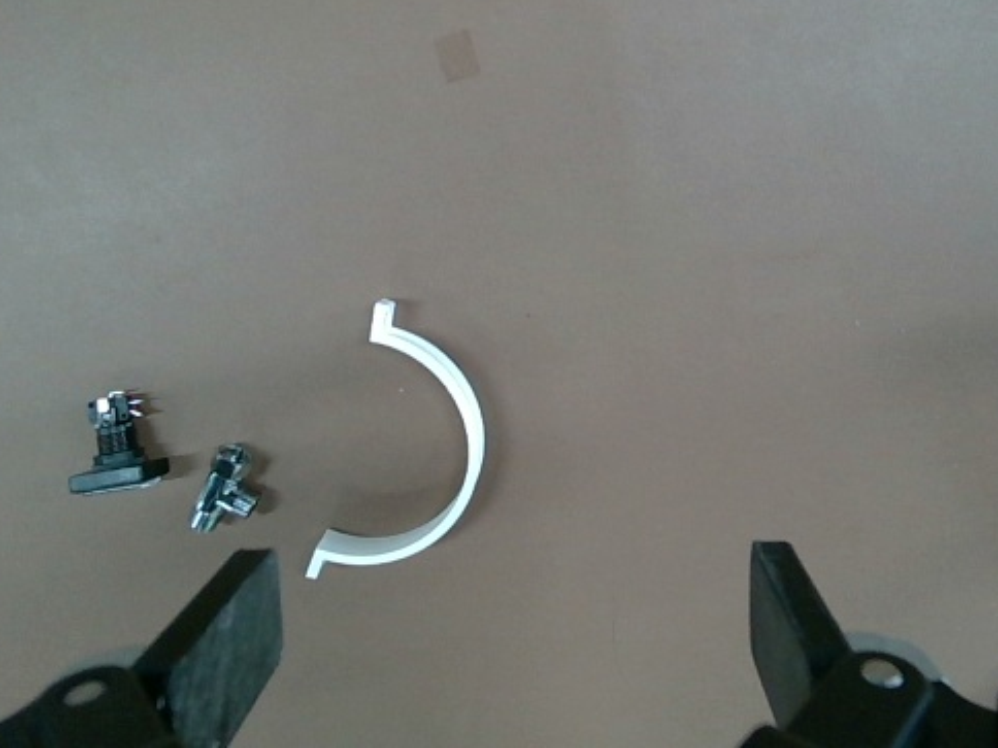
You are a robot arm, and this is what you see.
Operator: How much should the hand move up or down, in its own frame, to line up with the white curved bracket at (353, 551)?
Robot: 6.5 in down
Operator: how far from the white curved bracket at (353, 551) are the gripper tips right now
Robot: 16.5 in
